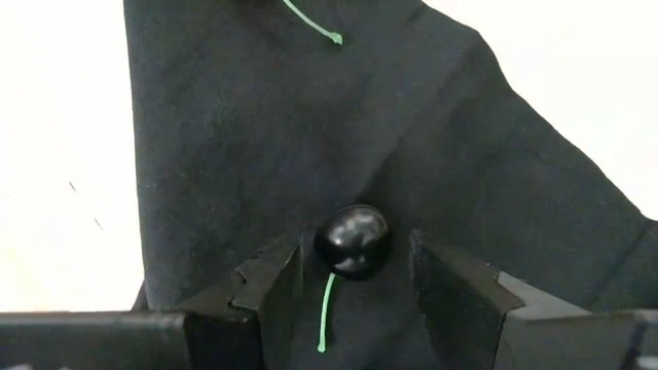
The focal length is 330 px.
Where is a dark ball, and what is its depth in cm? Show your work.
Position in the image: (353, 235)
Endpoints: (328, 265), (384, 218)
Span in the image = sqrt((384 - 328)^2 + (265 - 218)^2) = 73 px
Actual span ≈ 2.3 cm
Distance = focal length * actual span / span in the image = 330 * 2.3 / 73 = 10.4 cm
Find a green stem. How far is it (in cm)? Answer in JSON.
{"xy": [323, 339], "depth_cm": 12.0}
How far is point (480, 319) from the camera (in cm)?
6.6
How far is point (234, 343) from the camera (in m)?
0.050
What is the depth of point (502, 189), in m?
0.132
